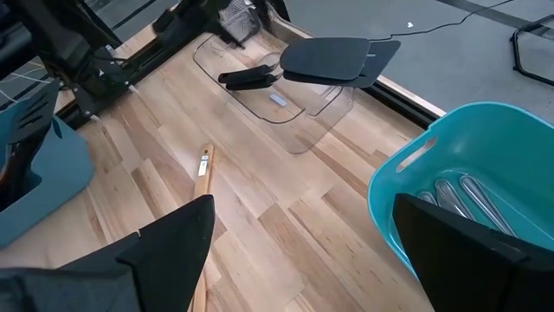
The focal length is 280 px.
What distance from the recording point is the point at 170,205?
0.48 metres

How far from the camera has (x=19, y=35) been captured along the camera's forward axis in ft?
2.74

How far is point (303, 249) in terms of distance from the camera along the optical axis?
1.269 ft

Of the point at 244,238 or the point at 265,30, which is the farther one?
the point at 265,30

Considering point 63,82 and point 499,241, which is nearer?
point 499,241

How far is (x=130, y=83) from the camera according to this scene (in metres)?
0.66

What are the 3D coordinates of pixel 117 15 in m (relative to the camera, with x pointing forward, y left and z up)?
(2.794, 1.660, 1.413)

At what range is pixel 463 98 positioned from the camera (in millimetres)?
1356

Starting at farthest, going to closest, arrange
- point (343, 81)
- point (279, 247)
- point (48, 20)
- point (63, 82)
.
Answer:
point (63, 82) → point (48, 20) → point (279, 247) → point (343, 81)

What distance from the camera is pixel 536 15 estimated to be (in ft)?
4.84

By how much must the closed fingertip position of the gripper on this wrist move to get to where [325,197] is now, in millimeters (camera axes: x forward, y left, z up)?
(305, -53, -42)

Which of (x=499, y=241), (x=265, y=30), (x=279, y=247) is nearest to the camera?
(x=499, y=241)

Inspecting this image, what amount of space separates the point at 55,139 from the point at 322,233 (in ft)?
1.58

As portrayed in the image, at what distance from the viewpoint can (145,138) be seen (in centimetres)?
57.4

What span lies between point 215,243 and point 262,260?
82 mm

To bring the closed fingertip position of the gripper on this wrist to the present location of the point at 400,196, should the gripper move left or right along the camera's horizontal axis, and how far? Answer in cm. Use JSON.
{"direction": "right", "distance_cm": 3.4}

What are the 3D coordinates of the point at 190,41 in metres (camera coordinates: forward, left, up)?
(0.698, 0.228, 0.286)

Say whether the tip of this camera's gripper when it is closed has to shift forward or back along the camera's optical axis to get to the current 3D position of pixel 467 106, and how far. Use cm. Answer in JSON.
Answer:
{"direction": "forward", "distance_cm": 18.4}

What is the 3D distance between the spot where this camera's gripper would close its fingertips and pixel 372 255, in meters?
0.29

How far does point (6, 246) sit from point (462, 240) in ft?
2.43

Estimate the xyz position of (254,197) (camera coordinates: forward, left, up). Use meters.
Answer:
(0.444, 0.044, -0.065)

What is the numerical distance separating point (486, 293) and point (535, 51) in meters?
1.85

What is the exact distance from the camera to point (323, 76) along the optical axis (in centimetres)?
37.2

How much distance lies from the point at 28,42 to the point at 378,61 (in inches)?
41.56

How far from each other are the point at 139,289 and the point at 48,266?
0.59 m

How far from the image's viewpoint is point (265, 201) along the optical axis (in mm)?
436

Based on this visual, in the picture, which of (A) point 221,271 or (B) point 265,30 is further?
(B) point 265,30
